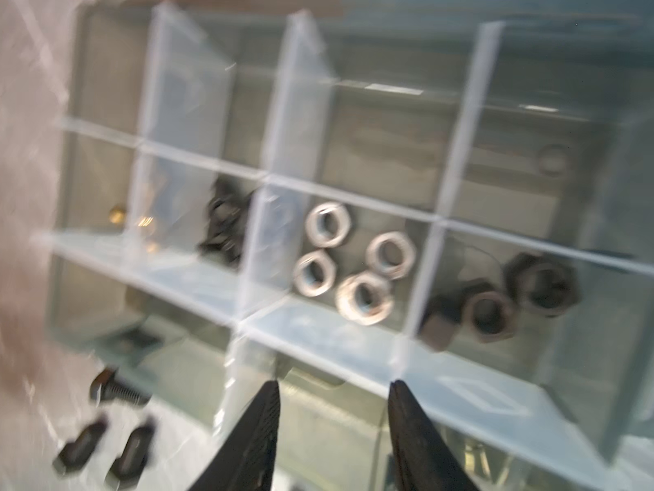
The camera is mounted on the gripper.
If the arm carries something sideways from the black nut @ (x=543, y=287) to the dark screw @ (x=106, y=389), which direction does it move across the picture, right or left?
left
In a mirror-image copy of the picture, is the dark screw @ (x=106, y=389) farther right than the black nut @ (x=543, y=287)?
yes
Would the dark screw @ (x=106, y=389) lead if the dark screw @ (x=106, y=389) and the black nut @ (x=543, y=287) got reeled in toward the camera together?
no
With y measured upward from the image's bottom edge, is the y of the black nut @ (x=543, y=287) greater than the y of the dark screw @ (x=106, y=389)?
yes
